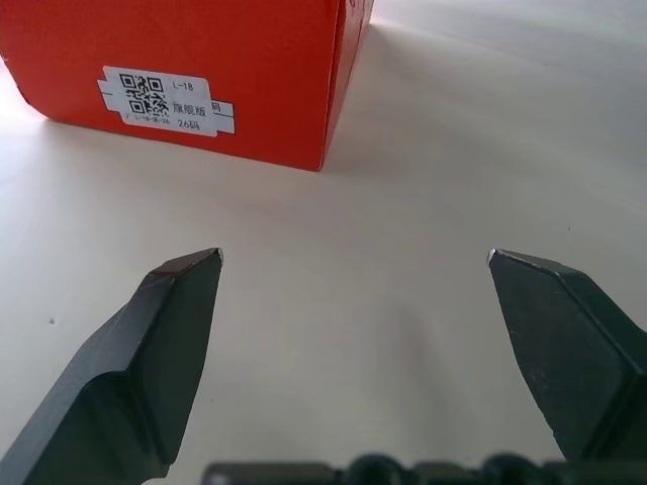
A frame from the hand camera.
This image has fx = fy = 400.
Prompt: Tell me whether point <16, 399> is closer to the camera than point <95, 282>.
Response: Yes.

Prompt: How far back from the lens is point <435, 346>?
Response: 0.125 meters.

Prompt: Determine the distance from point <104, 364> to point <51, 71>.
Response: 0.160 meters.

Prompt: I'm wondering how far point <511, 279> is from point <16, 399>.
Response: 0.133 meters.

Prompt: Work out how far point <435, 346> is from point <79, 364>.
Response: 0.098 meters.

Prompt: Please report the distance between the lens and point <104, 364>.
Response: 0.060 meters.

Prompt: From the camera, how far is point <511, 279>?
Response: 0.093 meters.

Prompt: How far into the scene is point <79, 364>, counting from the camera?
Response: 0.060 meters.

